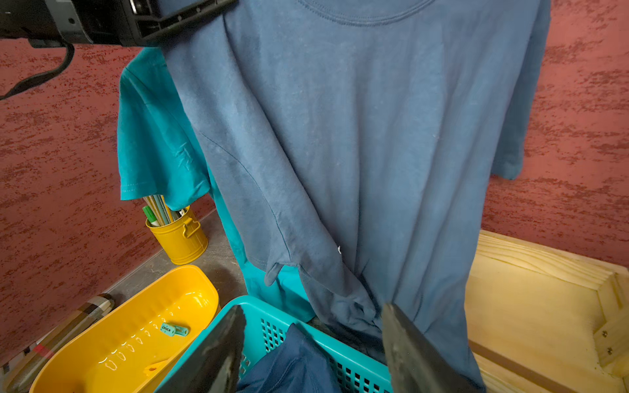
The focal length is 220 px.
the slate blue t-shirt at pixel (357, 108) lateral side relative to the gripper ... Right
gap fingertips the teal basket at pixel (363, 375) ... 0.206 metres
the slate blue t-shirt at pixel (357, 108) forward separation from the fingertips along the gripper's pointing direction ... 0.160 metres
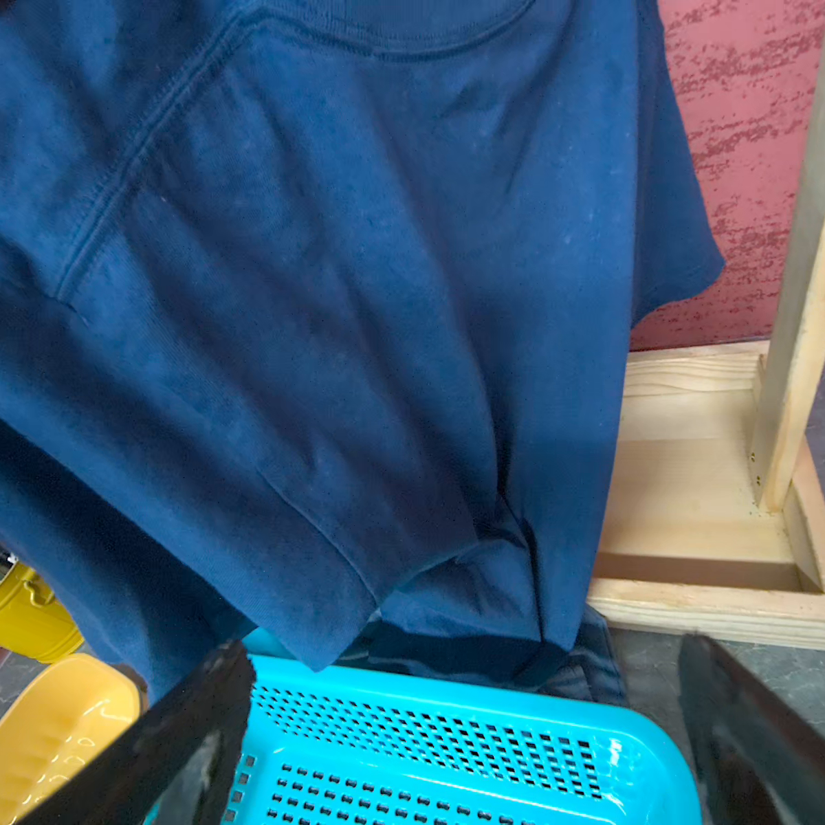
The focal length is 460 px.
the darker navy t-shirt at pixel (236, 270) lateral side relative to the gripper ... Left
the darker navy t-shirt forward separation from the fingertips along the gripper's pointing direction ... 0.109 metres
